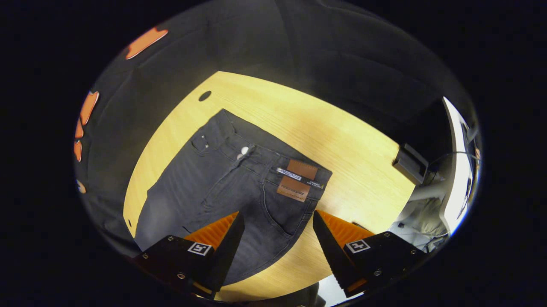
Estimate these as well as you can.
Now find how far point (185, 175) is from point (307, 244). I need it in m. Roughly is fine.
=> roughly 0.30 m
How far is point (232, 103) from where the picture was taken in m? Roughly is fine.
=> Maybe 0.34 m.
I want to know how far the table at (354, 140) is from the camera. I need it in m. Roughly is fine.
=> 0.21 m or so.
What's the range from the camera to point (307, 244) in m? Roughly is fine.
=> 0.17 m.
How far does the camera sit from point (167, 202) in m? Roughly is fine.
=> 0.25 m from the camera.
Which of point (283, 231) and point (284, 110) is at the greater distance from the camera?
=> Point (284, 110) is deeper.
